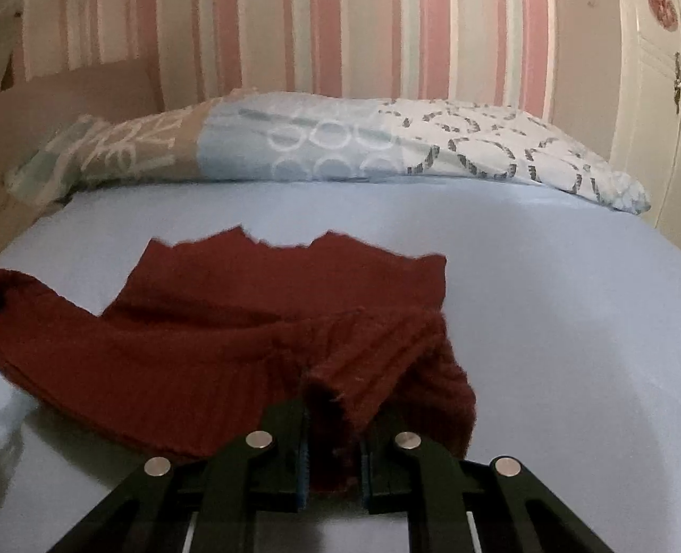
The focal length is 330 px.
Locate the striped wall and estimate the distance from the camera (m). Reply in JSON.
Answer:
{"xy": [327, 26], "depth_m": 1.251}

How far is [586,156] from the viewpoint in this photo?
732mm

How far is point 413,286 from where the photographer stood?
347mm

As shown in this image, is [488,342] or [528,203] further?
[528,203]

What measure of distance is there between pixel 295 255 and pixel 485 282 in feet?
0.809

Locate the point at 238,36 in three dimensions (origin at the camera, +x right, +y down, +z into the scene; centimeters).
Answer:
(-50.7, -125.4, 130.1)

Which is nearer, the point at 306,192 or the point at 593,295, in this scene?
the point at 593,295

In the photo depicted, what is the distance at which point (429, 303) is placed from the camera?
32.7 cm

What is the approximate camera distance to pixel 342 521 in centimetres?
17.1

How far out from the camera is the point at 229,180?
2.481 feet

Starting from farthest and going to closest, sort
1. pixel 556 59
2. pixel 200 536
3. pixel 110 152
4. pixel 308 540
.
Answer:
1. pixel 556 59
2. pixel 110 152
3. pixel 308 540
4. pixel 200 536

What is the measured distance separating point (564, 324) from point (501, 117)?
80.5 centimetres

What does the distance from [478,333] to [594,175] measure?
0.709 meters

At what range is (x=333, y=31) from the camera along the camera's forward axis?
126.3 cm

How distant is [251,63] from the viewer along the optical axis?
139.0 cm

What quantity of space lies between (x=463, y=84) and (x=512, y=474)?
5.599 feet

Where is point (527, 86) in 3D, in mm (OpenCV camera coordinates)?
(944, -970, 1251)

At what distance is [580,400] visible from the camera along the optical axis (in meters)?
0.237
